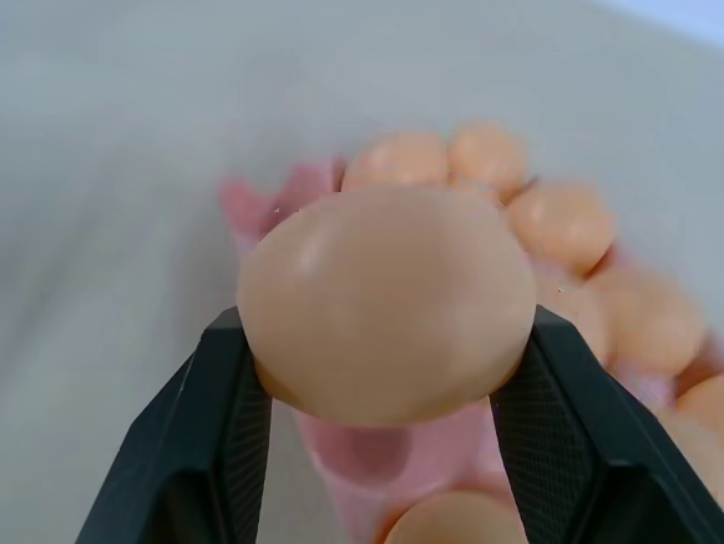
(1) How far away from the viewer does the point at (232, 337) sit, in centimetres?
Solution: About 7.3 centimetres
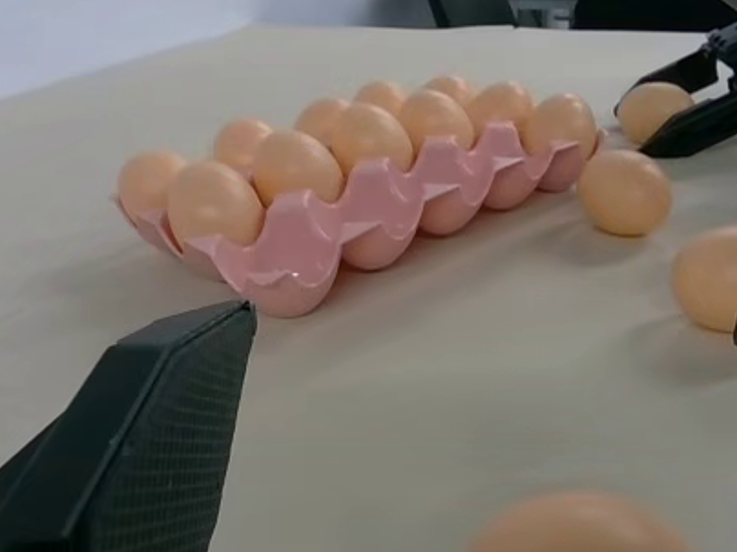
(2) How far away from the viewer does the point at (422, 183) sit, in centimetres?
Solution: About 32.1 centimetres
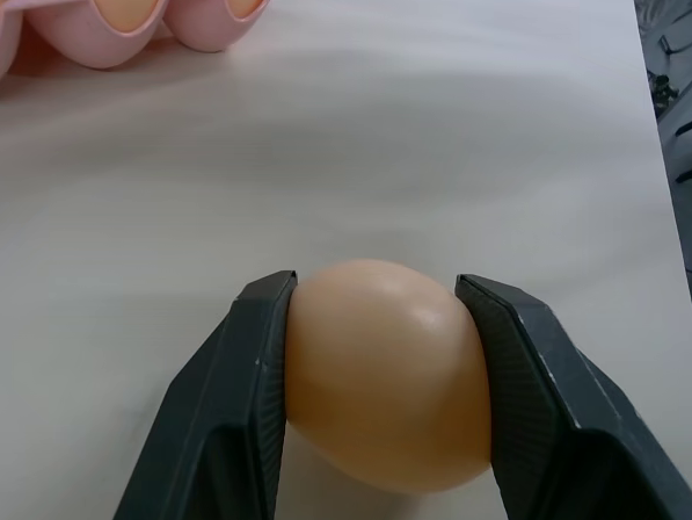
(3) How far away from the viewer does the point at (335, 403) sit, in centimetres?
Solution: About 7.7 centimetres
